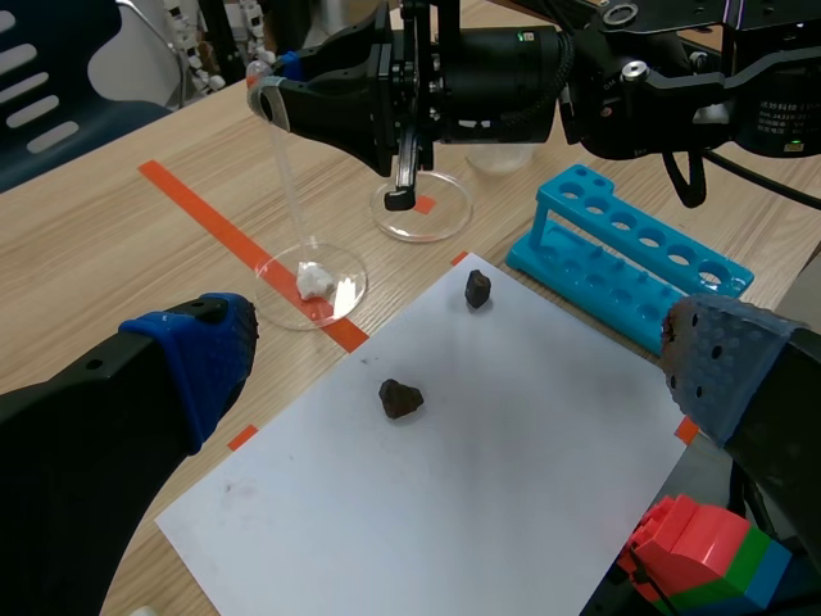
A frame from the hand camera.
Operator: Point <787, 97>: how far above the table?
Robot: 19.7 cm
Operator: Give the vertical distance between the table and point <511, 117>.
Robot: 16.9 cm
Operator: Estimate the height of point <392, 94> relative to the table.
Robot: 17.9 cm
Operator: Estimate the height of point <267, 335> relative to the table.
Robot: 0.0 cm
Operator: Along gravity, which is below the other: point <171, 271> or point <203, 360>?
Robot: Point <171, 271>
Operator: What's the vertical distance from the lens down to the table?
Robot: 30.8 cm
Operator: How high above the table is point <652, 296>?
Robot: 1.6 cm
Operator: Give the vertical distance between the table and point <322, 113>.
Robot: 16.5 cm
